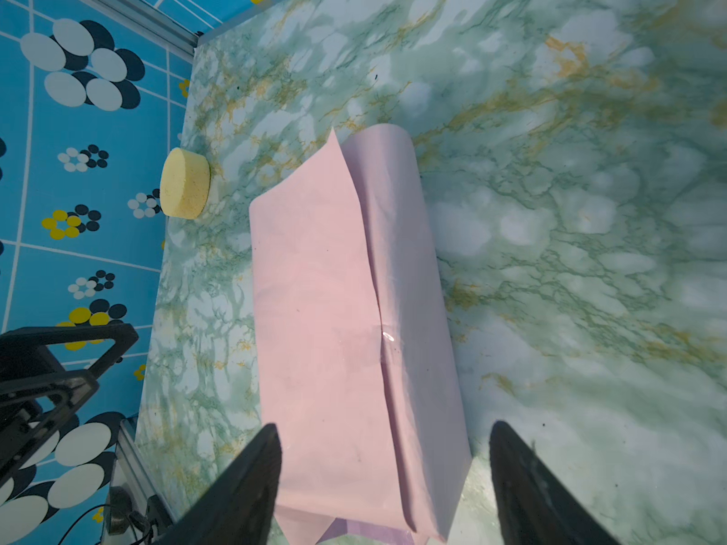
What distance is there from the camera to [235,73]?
0.462m

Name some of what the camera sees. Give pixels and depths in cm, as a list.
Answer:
- paper (348, 330): 17.9 cm

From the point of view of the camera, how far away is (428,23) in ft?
0.813

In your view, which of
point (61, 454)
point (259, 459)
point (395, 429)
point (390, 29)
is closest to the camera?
point (259, 459)

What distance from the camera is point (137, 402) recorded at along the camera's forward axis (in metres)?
0.695

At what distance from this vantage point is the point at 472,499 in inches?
8.05

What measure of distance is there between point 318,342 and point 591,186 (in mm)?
186

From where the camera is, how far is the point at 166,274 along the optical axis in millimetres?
580

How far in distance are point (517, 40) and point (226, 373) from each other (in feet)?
1.496

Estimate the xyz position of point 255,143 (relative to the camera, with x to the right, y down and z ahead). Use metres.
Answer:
(-0.141, -0.162, 0.412)

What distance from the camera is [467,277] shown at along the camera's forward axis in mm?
215

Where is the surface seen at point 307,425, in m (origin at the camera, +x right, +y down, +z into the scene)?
(-0.034, 0.092, 0.199)

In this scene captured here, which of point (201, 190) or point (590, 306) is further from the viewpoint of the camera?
point (201, 190)

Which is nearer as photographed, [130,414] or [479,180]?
[479,180]

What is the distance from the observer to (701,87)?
0.141 metres

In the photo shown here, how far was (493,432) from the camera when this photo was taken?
3.54 inches

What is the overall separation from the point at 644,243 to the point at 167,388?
64.6 cm

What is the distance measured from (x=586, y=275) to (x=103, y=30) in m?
0.780
